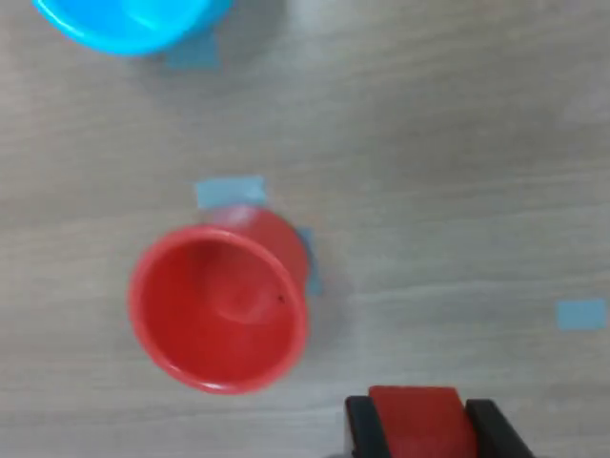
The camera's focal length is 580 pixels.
[request] does the surface at (176, 255) exceed 0.2 m in distance from the camera
[a] Yes
[b] No
[reply] a
[request] Can you estimate how far the surface at (227, 334) is from the surface at (176, 255)?
[a] 0.14 m
[b] 0.07 m
[reply] b
[request] What distance is the surface at (447, 219) from the camera at?
[a] 0.34 m
[b] 0.23 m
[reply] a
[request] What distance is there between the surface at (252, 225) and the surface at (447, 219)?
[a] 0.07 m
[b] 0.12 m
[c] 0.05 m
[reply] b
[request] i need the depth for the surface at (300, 104)
[a] 0.33 m
[b] 0.96 m
[c] 0.20 m
[d] 0.57 m
[reply] a
